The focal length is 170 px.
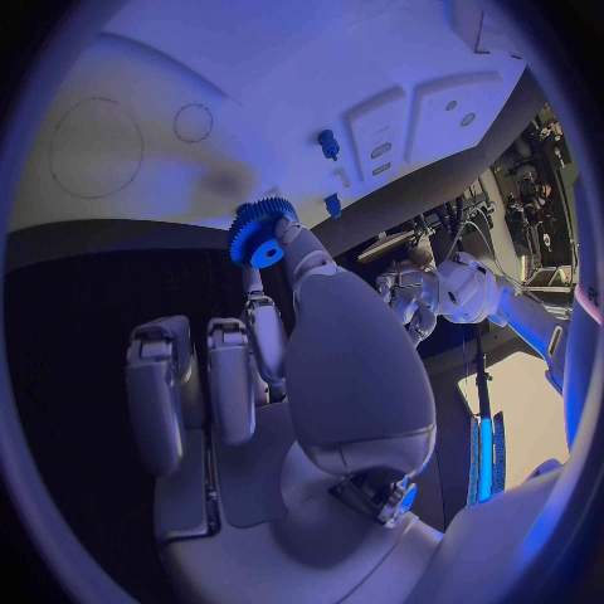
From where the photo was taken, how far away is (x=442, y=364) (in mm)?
2035

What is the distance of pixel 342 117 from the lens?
0.102 metres

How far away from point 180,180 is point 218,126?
1.82 inches

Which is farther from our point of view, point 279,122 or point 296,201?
point 296,201

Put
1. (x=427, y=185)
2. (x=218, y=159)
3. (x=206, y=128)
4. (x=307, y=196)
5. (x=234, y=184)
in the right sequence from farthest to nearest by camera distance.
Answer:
1. (x=427, y=185)
2. (x=307, y=196)
3. (x=234, y=184)
4. (x=218, y=159)
5. (x=206, y=128)

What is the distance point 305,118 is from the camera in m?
0.096

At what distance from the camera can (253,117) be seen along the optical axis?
0.269ft

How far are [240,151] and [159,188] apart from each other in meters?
0.066

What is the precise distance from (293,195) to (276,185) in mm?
35

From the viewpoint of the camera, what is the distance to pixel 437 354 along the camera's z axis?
224.3cm

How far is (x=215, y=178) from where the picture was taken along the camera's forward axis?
4.52 inches

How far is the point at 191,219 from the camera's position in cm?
14.3

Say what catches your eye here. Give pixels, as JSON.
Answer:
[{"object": "gear", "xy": [259, 232]}]

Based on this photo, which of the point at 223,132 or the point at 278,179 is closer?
the point at 223,132

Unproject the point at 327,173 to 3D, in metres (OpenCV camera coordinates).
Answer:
(0.034, -0.116, 0.168)

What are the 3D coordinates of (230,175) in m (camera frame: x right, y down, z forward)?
(-0.056, -0.085, 0.120)

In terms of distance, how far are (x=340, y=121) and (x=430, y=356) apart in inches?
128.62

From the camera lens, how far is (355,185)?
0.209 meters
